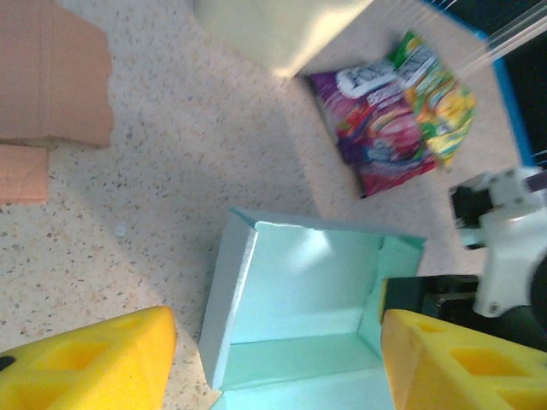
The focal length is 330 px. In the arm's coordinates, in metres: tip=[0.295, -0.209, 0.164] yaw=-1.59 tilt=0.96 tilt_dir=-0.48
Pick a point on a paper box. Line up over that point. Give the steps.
Paper box: at (289, 341)
Going straight down, the gripper lands at: (152, 325)
Gap right in the picture ~ 0.101 m
Gap up in the picture ~ -0.011 m
Picture right, in the arm's axes = (cos(yaw), sin(yaw)) = (cos(-1.59), sin(-1.59)) = (-0.019, -1.000)
Picture up, in the arm's axes = (-sin(yaw), cos(yaw)) = (1.000, -0.019)
Move = gap right * picture right + gap up * picture up = 0.101 * (-0.019, -1.000) + (-0.011) * (1.000, -0.019) = (-0.013, -0.101) m
New position = tip + move = (0.295, -0.209) + (-0.013, -0.101) = (0.282, -0.310) m
Distance to move = sqrt((-0.013)**2 + (-0.101)**2) = 0.102 m
Already lined up (within 0.02 m)? 0.102 >= 0.02, so no
